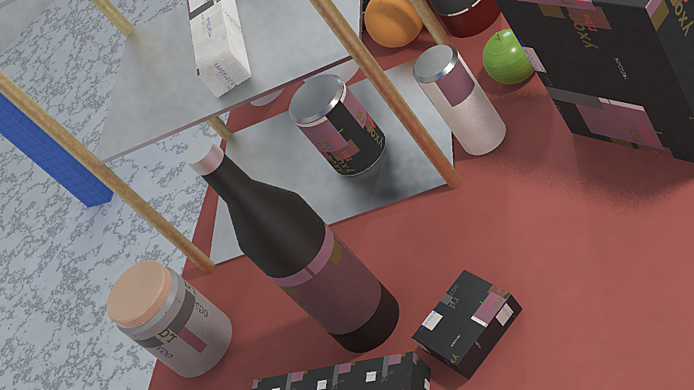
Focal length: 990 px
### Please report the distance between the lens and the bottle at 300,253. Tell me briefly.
Maybe 91.9 cm.

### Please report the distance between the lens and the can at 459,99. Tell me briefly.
Roughly 104.7 cm from the viewpoint.

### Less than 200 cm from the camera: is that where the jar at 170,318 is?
Yes.

